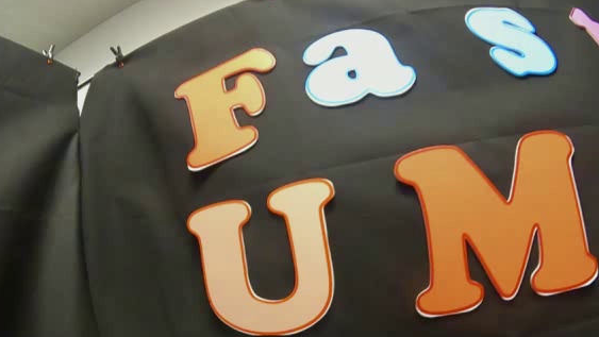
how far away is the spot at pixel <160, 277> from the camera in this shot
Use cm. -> It's about 70.2 centimetres away.
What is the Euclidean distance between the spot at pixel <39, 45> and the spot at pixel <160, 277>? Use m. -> About 2.072 metres.
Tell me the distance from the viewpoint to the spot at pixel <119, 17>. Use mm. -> The depth is 1668 millimetres.
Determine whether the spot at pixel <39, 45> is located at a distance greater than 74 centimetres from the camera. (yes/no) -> Yes.
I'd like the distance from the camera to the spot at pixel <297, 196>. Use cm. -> Around 67.3 centimetres.
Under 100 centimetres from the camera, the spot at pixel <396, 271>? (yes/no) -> Yes.
